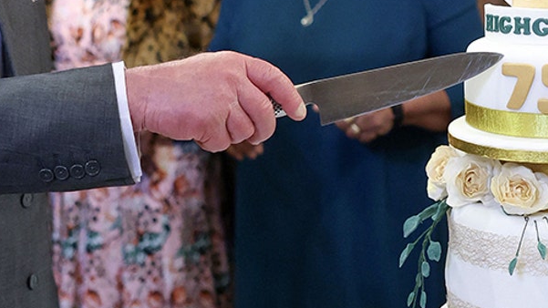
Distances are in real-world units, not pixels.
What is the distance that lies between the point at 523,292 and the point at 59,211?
1971 millimetres

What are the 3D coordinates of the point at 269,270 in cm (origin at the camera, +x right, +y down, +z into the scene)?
(-1, 30, 321)

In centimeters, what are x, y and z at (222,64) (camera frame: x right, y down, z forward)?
(-6, -11, 152)

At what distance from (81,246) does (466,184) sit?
1874 millimetres

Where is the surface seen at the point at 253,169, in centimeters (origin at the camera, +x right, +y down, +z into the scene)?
(-6, 4, 319)

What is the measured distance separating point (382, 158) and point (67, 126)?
164cm

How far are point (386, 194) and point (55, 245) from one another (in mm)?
916

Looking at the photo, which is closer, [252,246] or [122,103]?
[122,103]

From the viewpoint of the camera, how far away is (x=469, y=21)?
296 cm

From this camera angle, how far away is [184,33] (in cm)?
322

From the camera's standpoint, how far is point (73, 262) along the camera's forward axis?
328 cm

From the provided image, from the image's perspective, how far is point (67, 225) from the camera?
327cm

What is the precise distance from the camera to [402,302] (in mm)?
3079

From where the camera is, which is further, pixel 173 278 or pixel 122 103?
pixel 173 278

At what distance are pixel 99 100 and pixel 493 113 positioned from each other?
19.5 inches

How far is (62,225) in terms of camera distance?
10.7 ft

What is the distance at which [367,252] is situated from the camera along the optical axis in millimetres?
3096

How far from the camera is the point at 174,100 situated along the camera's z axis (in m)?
1.52

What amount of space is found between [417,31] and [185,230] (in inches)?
32.9

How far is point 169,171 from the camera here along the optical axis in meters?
3.23
